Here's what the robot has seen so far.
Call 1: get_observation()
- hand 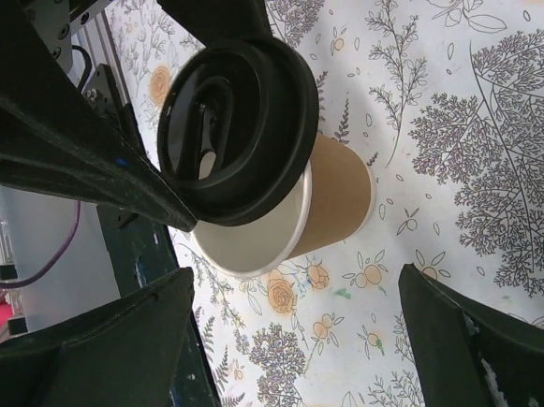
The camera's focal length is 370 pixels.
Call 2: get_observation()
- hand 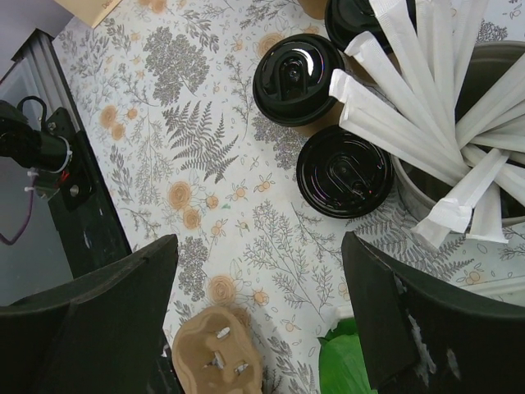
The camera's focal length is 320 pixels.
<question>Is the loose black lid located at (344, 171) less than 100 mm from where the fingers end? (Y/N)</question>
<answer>N</answer>
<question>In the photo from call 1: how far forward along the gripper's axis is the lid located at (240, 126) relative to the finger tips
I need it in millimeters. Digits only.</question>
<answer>48</answer>
